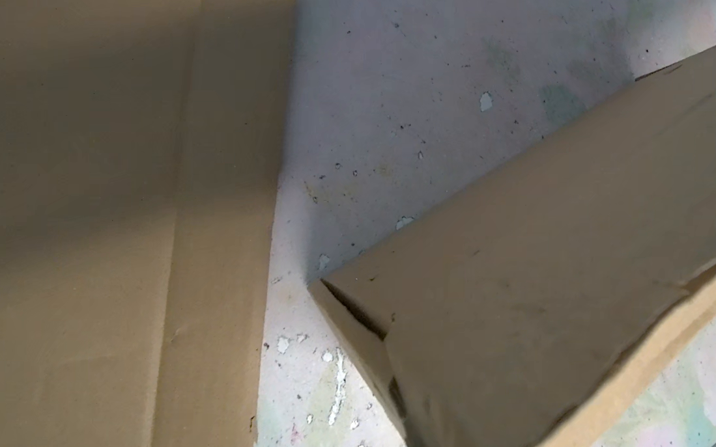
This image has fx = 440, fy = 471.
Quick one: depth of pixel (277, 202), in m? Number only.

0.266

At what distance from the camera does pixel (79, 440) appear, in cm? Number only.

24.4

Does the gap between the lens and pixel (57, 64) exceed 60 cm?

No.

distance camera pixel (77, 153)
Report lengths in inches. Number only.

9.9

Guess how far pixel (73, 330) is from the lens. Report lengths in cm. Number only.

24.7

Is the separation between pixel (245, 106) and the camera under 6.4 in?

No.

